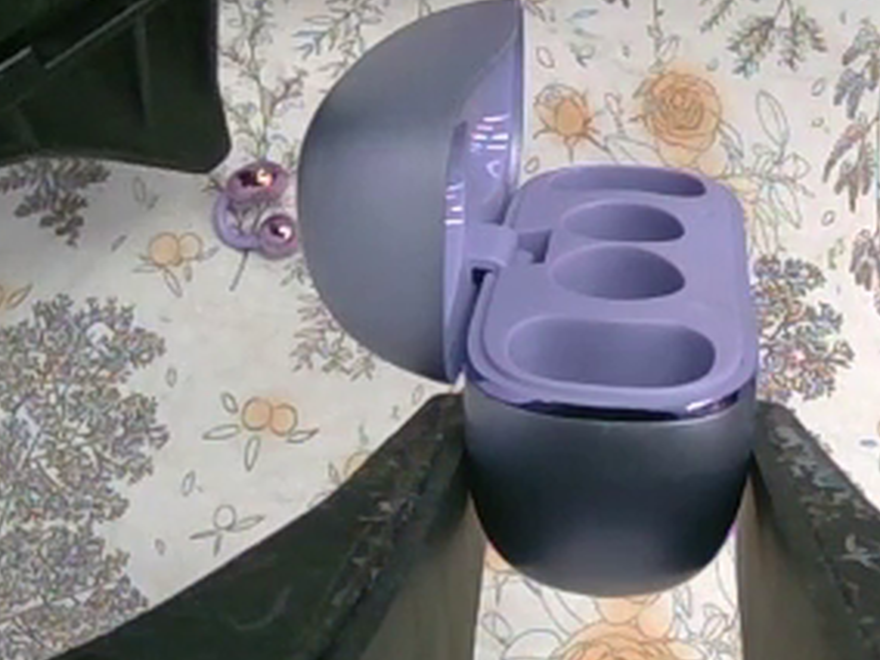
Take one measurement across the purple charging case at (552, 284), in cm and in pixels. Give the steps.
Actual size ~ 5.8 cm
Edge pixels: (381, 41), (727, 533)
Apparent size = sqrt((727 - 381)**2 + (533 - 41)**2) = 601 px
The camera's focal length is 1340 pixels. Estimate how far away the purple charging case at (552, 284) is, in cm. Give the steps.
Depth = focal length * actual size / apparent size = 1340 * 5.8 / 601 = 12.9 cm
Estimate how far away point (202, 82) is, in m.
0.366
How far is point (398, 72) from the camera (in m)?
0.126
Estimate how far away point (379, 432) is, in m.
0.401
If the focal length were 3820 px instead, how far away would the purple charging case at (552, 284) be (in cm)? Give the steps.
Depth = focal length * actual size / apparent size = 3820 * 5.8 / 601 = 36.9 cm
